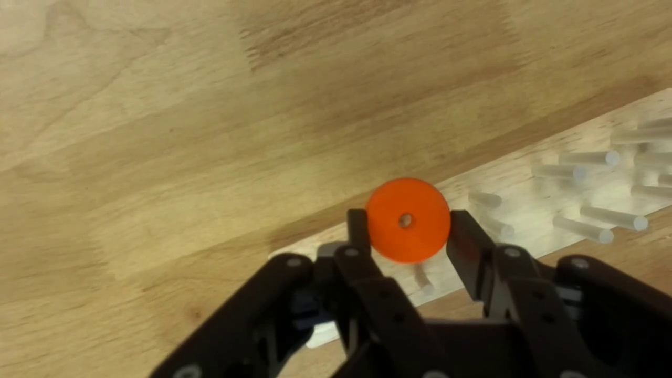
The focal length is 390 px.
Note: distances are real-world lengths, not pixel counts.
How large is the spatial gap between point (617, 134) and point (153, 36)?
243mm

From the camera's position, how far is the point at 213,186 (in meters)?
0.204

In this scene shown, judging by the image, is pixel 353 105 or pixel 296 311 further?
pixel 353 105

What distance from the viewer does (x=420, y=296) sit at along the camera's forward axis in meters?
0.206

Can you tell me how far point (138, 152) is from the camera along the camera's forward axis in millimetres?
204

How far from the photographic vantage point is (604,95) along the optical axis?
19.8 centimetres

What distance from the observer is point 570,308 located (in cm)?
11.5

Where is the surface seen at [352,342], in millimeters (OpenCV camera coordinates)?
(4, 42, 106)

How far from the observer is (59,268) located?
0.208 meters

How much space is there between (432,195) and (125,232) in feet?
0.529

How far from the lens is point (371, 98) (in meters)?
0.200

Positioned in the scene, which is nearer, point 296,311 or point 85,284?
point 296,311

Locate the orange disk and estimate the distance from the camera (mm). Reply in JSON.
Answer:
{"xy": [417, 231], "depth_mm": 159}

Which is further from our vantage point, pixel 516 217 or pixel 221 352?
pixel 516 217

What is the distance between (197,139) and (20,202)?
0.102 m

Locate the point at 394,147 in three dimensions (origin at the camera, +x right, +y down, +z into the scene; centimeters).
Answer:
(2.9, -2.3, 20.1)

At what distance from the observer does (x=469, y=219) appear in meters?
0.152

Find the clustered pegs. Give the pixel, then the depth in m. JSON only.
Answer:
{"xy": [613, 217], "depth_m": 0.182}

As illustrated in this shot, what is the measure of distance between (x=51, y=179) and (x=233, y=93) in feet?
0.354
